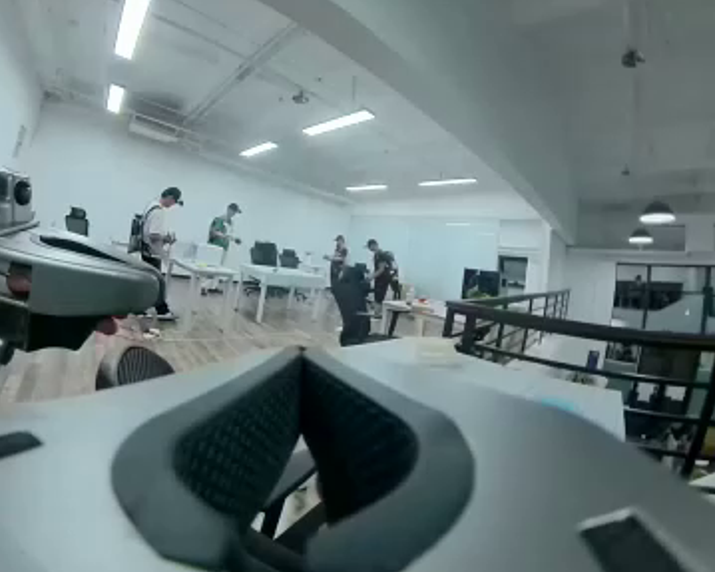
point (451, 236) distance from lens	604 cm
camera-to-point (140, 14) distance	130 cm
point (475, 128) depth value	173 cm
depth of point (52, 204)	347 cm
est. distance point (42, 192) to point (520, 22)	712 cm
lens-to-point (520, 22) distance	187 cm
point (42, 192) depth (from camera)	331 cm
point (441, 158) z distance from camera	558 cm
